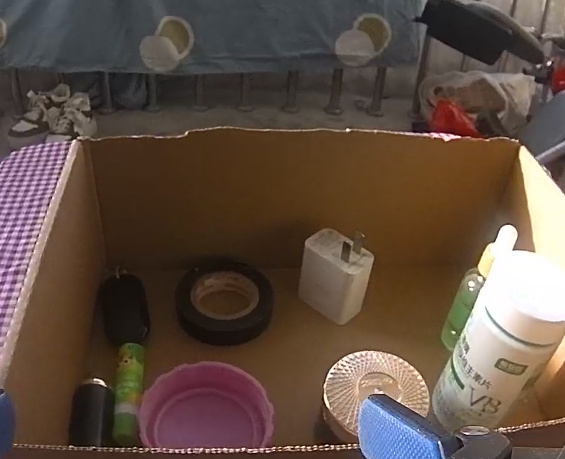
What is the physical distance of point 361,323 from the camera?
0.343 meters

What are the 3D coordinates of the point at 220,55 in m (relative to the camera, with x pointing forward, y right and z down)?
(1.435, -0.160, -0.485)

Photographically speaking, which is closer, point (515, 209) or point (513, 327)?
point (513, 327)

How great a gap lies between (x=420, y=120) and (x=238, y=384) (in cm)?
145.4

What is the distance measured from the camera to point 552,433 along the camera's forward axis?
172 mm

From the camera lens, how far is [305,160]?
32.4cm

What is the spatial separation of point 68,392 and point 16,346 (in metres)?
0.080

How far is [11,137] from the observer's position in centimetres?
130.0

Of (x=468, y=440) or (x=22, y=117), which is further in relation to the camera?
(x=22, y=117)

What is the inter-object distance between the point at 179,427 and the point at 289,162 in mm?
166

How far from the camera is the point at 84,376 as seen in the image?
0.281m

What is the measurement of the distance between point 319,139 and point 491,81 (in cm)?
124.4

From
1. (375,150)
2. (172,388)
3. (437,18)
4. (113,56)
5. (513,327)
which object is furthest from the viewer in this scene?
(113,56)

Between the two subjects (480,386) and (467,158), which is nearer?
(480,386)

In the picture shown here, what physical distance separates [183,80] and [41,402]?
1419 mm

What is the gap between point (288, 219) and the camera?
0.348m

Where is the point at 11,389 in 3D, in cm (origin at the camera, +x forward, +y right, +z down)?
(17.1, -9.7, 5.8)

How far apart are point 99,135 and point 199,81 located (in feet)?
1.085

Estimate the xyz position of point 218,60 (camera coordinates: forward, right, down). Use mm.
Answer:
(1446, -166, -473)

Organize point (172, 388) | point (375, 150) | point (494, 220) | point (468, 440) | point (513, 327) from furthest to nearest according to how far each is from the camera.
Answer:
point (494, 220) → point (375, 150) → point (172, 388) → point (513, 327) → point (468, 440)

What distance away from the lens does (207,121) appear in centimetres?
150.3

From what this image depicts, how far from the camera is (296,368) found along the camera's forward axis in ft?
1.030

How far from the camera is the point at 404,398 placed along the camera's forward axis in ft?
0.814
